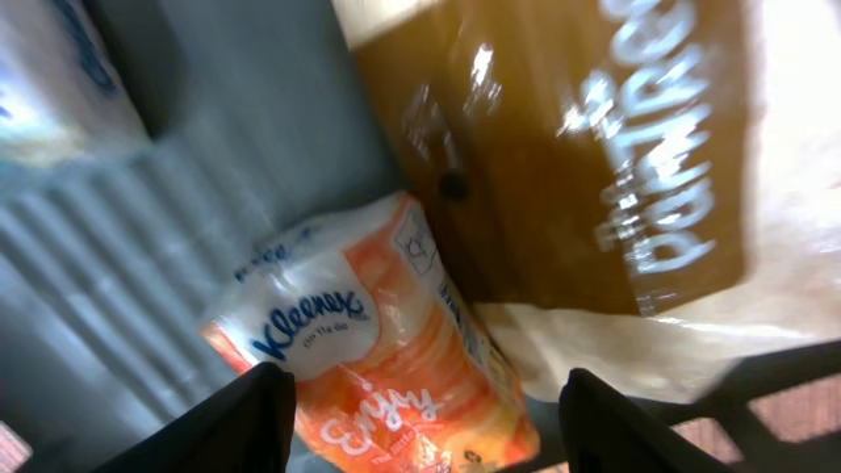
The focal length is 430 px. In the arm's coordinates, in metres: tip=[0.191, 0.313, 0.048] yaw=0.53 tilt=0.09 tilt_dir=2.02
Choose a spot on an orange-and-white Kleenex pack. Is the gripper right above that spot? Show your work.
Orange-and-white Kleenex pack: pixel (339, 308)
Where the gripper would land: (418, 388)
Gap right in the image ≈ -0.016 m
Gap up in the image ≈ 0.022 m
Image right, in the arm's axes = (cos(yaw), sin(yaw)) = (cos(0.53), sin(0.53)) = (0.863, 0.506)
Image up, in the arm's axes = (-sin(yaw), cos(yaw)) = (-0.506, 0.863)
Move = gap right × image right + gap up × image up = -0.016 × (0.863, 0.506) + 0.022 × (-0.506, 0.863) = (-0.025, 0.011) m
Goal = tip + move = (0.191, 0.313) + (-0.025, 0.011) = (0.166, 0.324) m
Distance to move = √((-0.025)² + 0.011²) = 0.027 m
Lined up (within 0.02 m)? 0.027 ≥ 0.02, so no
